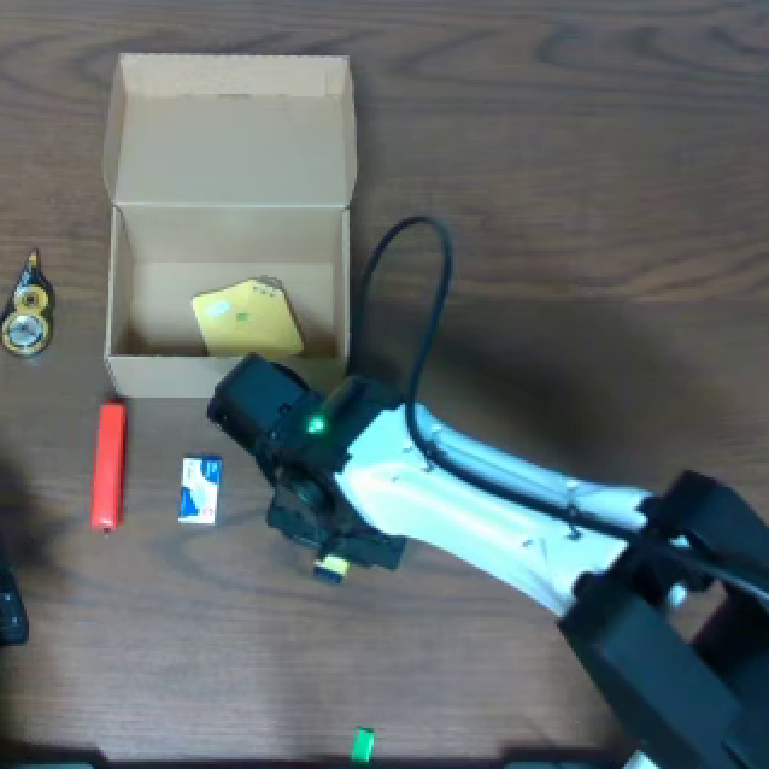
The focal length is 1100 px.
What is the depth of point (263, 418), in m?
0.696
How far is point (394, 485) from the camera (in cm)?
57.4
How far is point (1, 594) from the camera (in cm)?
75.3
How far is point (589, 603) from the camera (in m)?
0.452
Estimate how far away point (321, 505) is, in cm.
63.2
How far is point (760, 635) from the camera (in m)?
0.469
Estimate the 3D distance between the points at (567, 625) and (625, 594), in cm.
2.6
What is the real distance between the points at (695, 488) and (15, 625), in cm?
47.7
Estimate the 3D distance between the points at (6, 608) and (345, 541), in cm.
24.0
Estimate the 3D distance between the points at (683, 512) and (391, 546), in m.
0.346
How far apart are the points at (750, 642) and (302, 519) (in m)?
0.376
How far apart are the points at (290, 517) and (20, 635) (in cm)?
20.8
